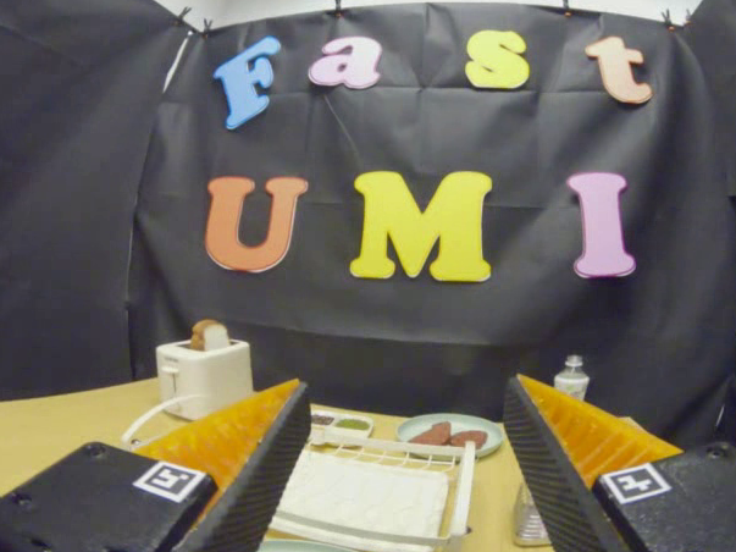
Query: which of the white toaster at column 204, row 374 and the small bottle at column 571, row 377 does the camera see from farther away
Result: white toaster
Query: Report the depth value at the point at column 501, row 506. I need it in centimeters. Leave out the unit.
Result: 42.6
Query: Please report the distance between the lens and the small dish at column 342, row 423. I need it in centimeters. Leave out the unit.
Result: 76.0
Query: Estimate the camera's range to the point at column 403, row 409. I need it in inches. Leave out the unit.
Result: 37.4
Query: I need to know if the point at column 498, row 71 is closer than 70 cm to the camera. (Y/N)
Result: N
